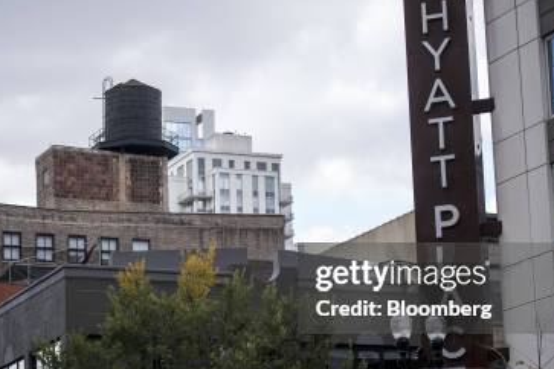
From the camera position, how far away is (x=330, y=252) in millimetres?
68076

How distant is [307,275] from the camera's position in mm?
52641

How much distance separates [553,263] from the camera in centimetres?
3563

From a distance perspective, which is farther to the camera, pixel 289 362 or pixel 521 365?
pixel 289 362

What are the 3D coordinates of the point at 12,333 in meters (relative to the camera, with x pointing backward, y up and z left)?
(-54.98, -5.04, 8.93)

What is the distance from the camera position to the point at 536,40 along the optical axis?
121 feet

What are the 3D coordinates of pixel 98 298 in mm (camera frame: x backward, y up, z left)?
(-51011, -3563, 5592)

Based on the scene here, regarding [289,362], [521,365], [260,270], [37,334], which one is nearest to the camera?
[521,365]

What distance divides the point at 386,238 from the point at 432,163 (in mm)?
37576

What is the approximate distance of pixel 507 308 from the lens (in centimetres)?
3670

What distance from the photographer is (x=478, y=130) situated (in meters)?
38.4

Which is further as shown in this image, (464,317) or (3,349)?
(3,349)

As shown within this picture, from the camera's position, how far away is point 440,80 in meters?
38.6

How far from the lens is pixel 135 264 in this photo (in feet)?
156

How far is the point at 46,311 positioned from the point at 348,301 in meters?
10.6

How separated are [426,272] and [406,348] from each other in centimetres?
790

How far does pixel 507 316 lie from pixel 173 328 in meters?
10.5

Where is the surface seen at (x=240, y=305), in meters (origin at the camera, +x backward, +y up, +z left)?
(-44.25, -3.29, 0.99)

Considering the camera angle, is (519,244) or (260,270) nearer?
(519,244)

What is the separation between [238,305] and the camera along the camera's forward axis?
1742 inches

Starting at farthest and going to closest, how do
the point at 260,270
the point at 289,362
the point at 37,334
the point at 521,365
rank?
1. the point at 260,270
2. the point at 37,334
3. the point at 289,362
4. the point at 521,365

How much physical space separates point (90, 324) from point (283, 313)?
8.98 metres

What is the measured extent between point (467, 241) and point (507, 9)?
5473 mm
